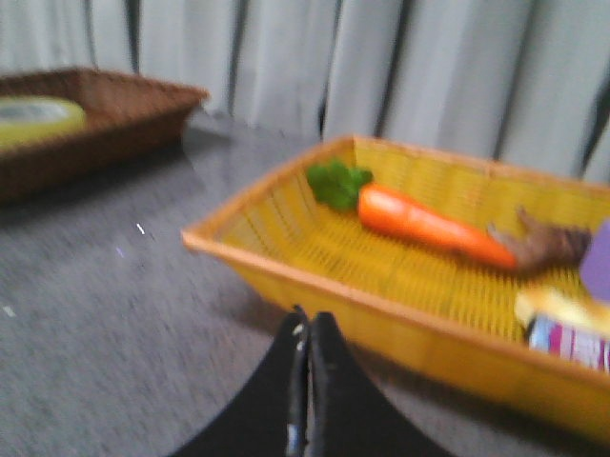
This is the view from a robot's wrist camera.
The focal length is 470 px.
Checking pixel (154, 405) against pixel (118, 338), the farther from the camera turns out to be pixel (118, 338).
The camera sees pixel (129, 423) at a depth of 23.4 centimeters.
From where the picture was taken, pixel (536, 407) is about 24.4 centimeters away.
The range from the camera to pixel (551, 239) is 39.1 centimeters.
